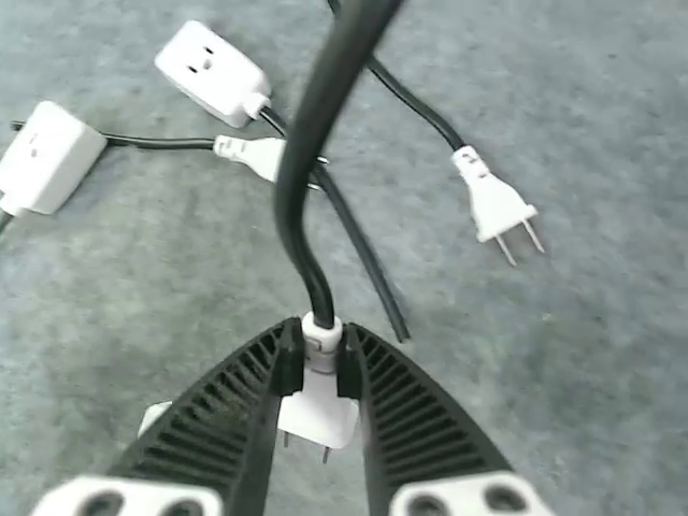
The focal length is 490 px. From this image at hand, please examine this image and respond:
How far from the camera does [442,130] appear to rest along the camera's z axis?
0.726 feet

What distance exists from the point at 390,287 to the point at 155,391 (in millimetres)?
114

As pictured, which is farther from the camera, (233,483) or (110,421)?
(110,421)

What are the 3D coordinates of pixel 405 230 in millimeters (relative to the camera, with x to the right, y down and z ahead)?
(29, -10, 215)

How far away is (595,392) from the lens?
18.4 centimetres

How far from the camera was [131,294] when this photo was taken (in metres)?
0.23

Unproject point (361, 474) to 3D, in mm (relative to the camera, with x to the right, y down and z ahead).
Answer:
(9, 87, 193)

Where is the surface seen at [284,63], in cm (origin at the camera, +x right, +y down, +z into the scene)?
(-2.8, -9.6, 25.0)

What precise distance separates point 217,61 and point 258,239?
0.285ft

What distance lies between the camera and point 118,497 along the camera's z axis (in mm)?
73

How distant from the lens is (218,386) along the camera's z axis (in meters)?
0.10

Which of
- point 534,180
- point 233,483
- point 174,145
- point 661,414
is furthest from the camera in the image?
point 174,145

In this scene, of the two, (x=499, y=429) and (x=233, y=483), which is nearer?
(x=233, y=483)

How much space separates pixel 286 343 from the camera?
11.9 cm

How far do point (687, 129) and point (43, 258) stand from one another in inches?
11.79

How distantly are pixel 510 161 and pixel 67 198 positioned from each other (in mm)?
216

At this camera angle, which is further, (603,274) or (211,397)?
(603,274)

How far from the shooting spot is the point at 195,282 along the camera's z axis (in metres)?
0.23

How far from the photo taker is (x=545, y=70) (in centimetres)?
22.1

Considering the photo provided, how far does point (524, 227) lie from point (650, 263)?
49mm

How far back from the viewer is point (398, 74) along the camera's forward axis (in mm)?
236

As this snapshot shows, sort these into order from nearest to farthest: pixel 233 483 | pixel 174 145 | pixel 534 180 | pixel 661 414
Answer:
pixel 233 483
pixel 661 414
pixel 534 180
pixel 174 145

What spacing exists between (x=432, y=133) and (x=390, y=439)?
164 millimetres
